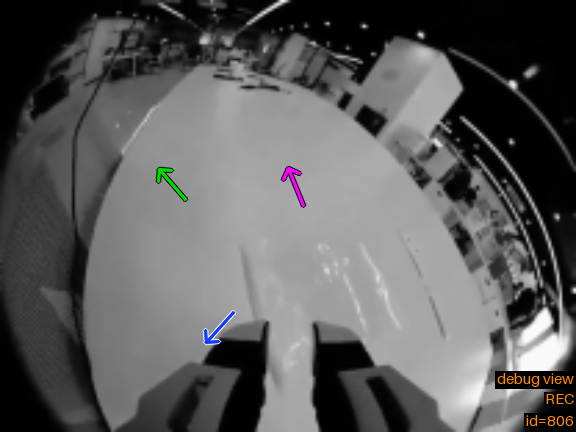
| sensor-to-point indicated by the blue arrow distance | 14.3 cm |
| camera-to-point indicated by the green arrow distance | 23.1 cm |
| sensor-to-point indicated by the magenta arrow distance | 36.2 cm |
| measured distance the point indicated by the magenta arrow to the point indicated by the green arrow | 23.9 cm |
